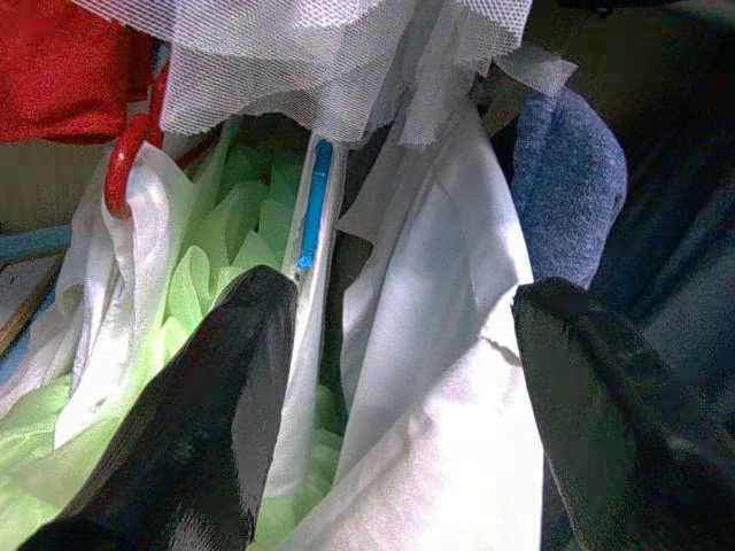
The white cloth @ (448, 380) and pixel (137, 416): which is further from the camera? the white cloth @ (448, 380)
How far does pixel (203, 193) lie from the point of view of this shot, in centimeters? 27 centimeters
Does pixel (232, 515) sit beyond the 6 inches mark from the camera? no
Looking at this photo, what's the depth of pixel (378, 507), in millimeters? 158 millimeters
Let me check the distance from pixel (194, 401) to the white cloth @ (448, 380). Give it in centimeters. 11 centimeters
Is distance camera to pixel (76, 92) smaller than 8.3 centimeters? no
